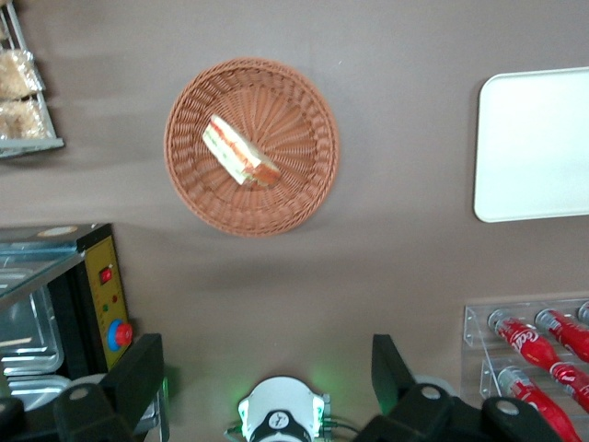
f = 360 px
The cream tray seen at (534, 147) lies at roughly 652mm from the camera.
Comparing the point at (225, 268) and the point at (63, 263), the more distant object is the point at (225, 268).
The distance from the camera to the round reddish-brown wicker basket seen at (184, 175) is 623mm.
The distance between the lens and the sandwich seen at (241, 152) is 546mm.
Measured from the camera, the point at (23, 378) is 617mm away.
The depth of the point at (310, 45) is 605mm.
